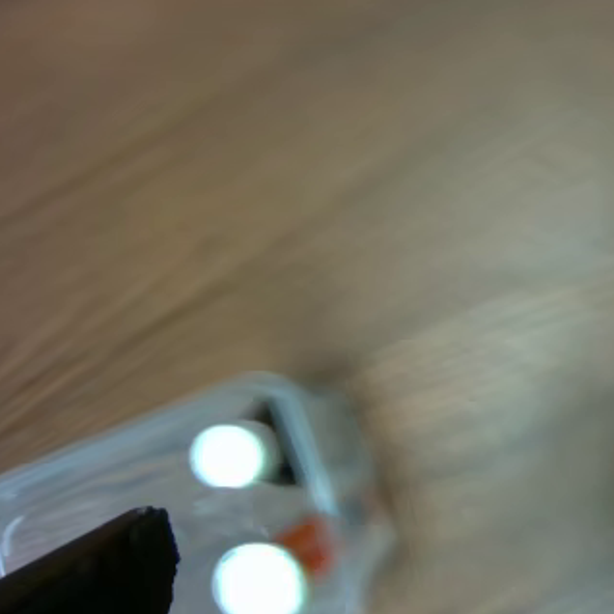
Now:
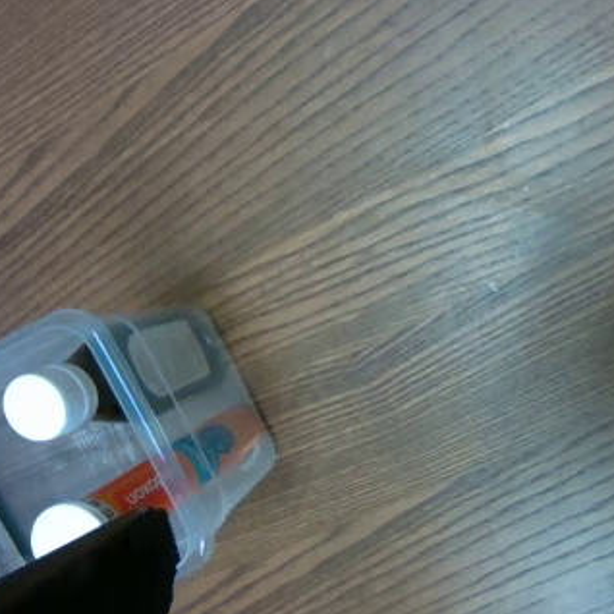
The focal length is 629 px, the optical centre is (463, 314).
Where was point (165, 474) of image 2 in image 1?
[331, 529]
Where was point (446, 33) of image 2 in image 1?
[583, 170]
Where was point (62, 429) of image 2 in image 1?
[255, 474]
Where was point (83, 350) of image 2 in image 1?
[266, 409]
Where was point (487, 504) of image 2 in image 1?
[595, 597]
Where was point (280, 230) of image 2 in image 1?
[420, 324]
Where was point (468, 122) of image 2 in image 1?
[597, 242]
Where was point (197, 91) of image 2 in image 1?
[361, 203]
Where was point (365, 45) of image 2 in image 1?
[512, 175]
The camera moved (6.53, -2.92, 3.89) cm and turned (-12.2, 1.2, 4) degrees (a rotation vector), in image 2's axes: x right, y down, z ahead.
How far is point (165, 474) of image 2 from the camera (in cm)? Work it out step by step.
Same point in image 1: (331, 529)
Lens distortion: small
Without the rotation = (331, 529) rotated by (12.2, -1.2, -4) degrees = (334, 397)
Shift in x = 334 - 165 = 169 px
Pixels from centre = 334 - 463 = -129 px
Depth = (focal length · move right - pixels from centre · move ahead) / shift = (629 · 6.53 - (-129) · 3.89) / 169 = (4107.37 - (-501.81)) / 169 = 4609.18 / 169 = 27.3 cm
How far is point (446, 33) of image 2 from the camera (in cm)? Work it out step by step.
Same point in image 1: (583, 170)
Lens distortion: small
Without the rotation = (583, 170) rotated by (12.2, -1.2, -4) degrees = (562, 12)
Shift in x = 562 - 446 = 116 px
Pixels from centre = 562 - 463 = 99 px
Depth = (focal length · move right - pixels from centre · move ahead) / shift = (629 · 6.53 - 99 · 3.89) / 116 = (4107.37 - 385.11) / 116 = 3722.26 / 116 = 32.1 cm
